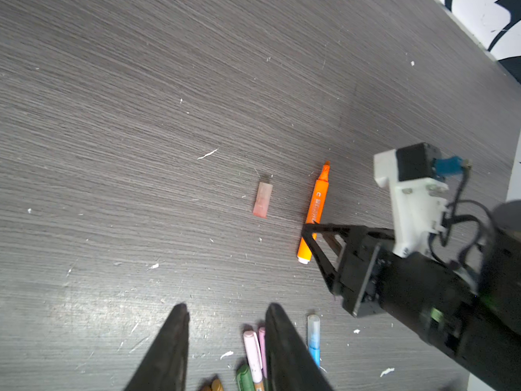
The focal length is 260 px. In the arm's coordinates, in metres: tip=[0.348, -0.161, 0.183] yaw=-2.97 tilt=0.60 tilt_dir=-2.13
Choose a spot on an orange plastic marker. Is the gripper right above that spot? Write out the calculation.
Orange plastic marker: at (321, 184)
Spot straight below the gripper: (149, 225)
Offset right in the picture ~ 0.205 m
Offset up in the picture ~ 0.031 m
Picture right, in the arm's axes = (cos(yaw), sin(yaw)) = (cos(-2.97), sin(-2.97)) = (-0.985, -0.171)
Picture up, in the arm's axes = (-sin(yaw), cos(yaw)) = (0.171, -0.985)
Move = offset right * picture right + offset up * picture up = 0.205 * (-0.985, -0.171) + 0.031 * (0.171, -0.985) = (-0.197, -0.066) m
Goal = tip + move = (0.348, -0.161) + (-0.197, -0.066) = (0.151, -0.227) m
Distance to move = sqrt((-0.197)**2 + (-0.066)**2) = 0.208 m
Lined up (within 0.02 m)? 0.208 >= 0.02, so no
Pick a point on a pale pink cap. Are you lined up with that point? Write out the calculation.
Pale pink cap: at (265, 188)
Spot straight below the gripper: (149, 225)
Offset right in the picture ~ 0.125 m
Offset up in the picture ~ 0.030 m
Picture right, in the arm's axes = (cos(yaw), sin(yaw)) = (cos(-2.97), sin(-2.97)) = (-0.985, -0.171)
Picture up, in the arm's axes = (-sin(yaw), cos(yaw)) = (0.171, -0.985)
Move = offset right * picture right + offset up * picture up = 0.125 * (-0.985, -0.171) + 0.030 * (0.171, -0.985) = (-0.118, -0.051) m
Goal = tip + move = (0.348, -0.161) + (-0.118, -0.051) = (0.230, -0.212) m
Distance to move = sqrt((-0.118)**2 + (-0.051)**2) = 0.129 m
Lined up (within 0.02 m)? 0.129 >= 0.02, so no
